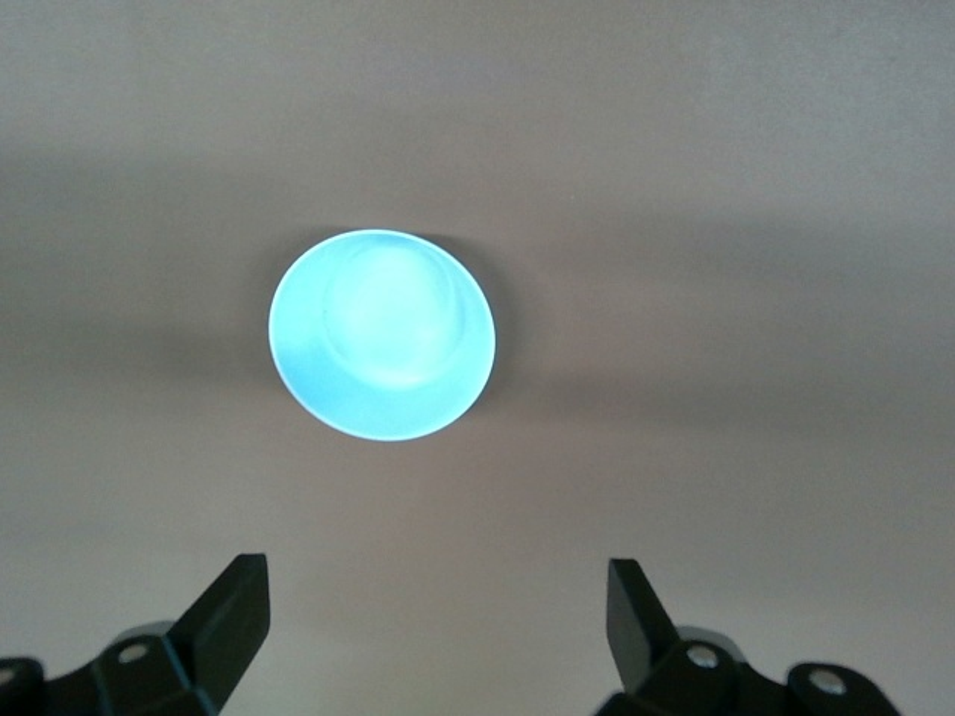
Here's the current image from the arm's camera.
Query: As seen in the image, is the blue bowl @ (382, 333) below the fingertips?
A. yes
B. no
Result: B. no
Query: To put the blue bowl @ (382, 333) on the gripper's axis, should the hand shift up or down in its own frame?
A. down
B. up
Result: B. up
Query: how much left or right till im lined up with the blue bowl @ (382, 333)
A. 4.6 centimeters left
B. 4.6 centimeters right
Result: A. 4.6 centimeters left
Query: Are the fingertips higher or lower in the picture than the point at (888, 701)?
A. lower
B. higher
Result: B. higher
